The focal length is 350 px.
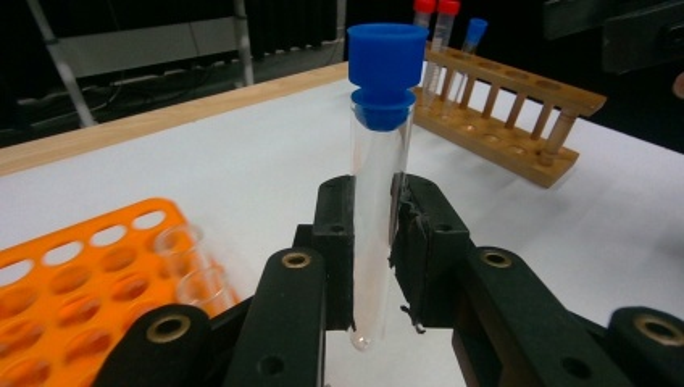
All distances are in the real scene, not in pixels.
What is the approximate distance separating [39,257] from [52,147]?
263 millimetres

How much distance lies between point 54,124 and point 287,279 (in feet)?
6.55

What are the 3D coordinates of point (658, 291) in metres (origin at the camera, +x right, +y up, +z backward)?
(0.227, -0.069, -0.250)

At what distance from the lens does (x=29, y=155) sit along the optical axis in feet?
1.20

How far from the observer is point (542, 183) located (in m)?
0.34

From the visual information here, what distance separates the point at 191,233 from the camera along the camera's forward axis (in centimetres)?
20.5

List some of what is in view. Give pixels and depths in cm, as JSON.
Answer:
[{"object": "blue-capped tube", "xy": [379, 176], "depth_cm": 7.5}]

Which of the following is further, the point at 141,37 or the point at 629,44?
the point at 141,37

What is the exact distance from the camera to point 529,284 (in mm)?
64

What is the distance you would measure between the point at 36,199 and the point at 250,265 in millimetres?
200

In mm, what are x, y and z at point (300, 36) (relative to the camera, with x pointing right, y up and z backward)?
(-284, 1092, -2409)

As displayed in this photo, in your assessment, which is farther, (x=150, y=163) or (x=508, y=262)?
(x=150, y=163)

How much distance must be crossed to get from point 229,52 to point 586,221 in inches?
87.24

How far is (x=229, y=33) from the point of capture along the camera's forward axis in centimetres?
170.0

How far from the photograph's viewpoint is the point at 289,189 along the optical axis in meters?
0.32

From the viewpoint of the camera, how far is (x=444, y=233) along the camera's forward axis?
0.241 ft

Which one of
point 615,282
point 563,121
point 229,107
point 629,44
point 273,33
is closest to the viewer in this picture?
point 629,44

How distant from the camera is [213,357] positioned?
0.200ft
